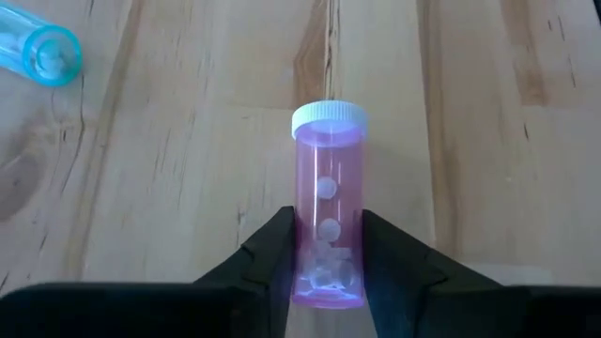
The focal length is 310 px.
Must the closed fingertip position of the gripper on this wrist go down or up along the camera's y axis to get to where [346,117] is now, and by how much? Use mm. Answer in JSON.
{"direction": "up", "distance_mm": 36}

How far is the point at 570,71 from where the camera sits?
0.431 feet

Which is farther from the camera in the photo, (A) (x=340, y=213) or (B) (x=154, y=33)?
(B) (x=154, y=33)

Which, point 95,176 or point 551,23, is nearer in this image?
point 95,176

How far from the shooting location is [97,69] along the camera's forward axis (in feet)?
0.380

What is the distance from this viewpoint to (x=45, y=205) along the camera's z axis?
3.92 inches

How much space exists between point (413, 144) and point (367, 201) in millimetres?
29

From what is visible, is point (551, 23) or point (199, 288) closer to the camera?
point (199, 288)

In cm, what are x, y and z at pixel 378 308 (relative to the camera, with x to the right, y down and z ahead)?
(2.1, 3.7, 8.3)

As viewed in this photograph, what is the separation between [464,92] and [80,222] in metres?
0.150

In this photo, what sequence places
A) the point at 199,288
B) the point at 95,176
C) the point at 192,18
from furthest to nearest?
the point at 192,18 → the point at 95,176 → the point at 199,288

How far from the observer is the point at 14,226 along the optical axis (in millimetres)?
97

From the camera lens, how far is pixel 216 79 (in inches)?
4.65

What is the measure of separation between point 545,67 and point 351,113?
0.329 feet

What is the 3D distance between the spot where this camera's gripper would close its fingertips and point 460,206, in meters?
0.048

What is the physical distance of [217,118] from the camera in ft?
0.372

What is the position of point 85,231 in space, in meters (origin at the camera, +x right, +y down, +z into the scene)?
(-0.071, 0.020, 0.098)

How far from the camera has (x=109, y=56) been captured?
118mm

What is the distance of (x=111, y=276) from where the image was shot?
3.73 inches

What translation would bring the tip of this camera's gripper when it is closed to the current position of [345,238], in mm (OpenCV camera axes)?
(3, 2, -16)

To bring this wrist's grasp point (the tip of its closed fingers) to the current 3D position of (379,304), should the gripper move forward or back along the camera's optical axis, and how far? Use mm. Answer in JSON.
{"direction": "back", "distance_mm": 28}

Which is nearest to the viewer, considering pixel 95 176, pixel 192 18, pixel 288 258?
pixel 288 258

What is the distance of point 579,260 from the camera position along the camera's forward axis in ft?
0.351

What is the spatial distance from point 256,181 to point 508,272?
93mm

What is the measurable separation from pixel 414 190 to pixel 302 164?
0.043 m

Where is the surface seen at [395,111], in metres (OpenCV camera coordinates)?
(0.037, -0.024, 0.120)

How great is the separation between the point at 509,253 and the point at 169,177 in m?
0.122
